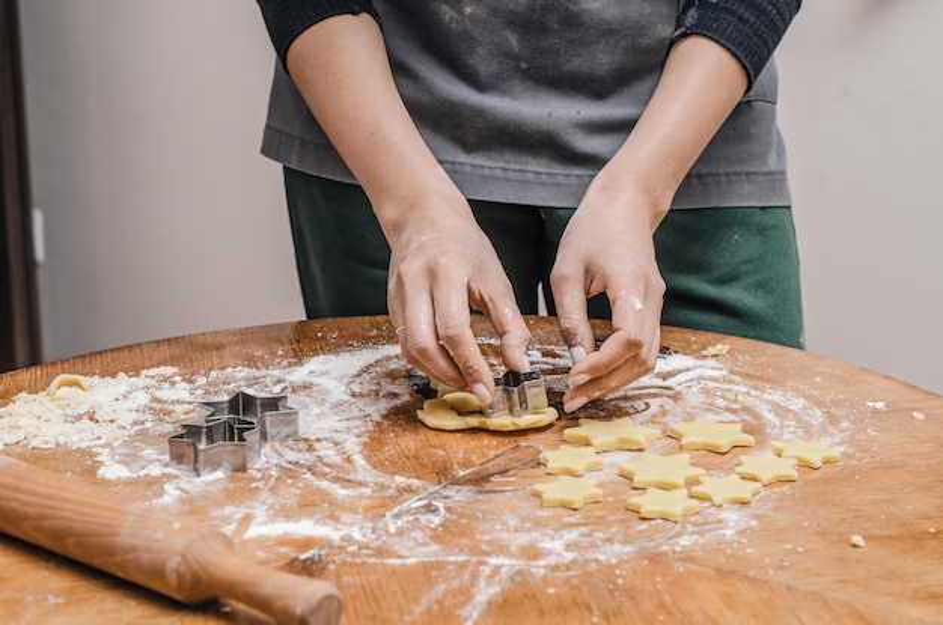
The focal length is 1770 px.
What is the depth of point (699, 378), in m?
1.393
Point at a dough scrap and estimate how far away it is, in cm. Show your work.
Position in the image: (496, 422)
Edges: (416, 411), (553, 420)
Size in pixels = sqrt((553 - 416)**2 + (420 - 411)**2) = 137 px
True size ~ 10.0 cm
Depth = focal length * true size / size in pixels = 1770 * 10.0 / 137 = 129.2 cm
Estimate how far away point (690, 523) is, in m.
1.115
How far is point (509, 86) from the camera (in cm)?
154.5
